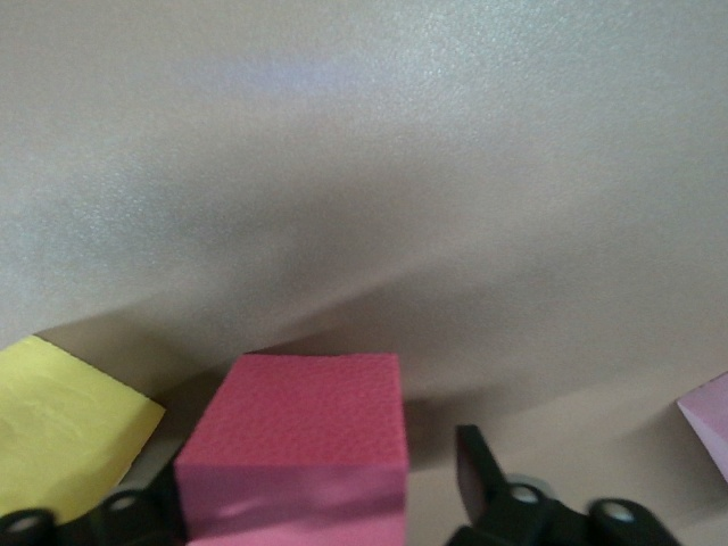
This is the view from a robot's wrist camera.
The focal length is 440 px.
Which one is more distant from the lens: pixel 416,30 or pixel 711,363? Pixel 711,363 lies farther out.
Work out which of pixel 611,88 and pixel 441,341 is closer to the camera. The nearer one is pixel 611,88.
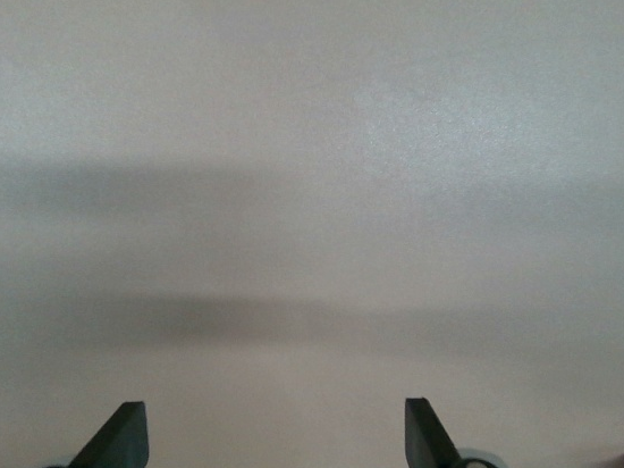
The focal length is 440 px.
Work out which of pixel 115,443 and pixel 487,353 is closer to the camera. The nearer one is pixel 115,443.
